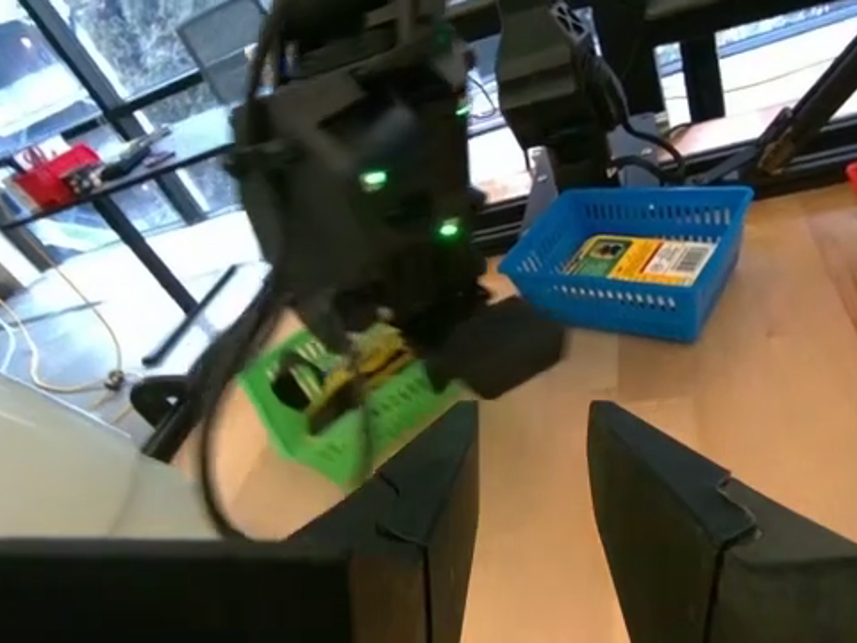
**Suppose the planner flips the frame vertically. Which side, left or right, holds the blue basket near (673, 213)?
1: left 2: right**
2

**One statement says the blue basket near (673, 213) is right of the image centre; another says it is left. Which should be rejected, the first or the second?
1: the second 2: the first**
1

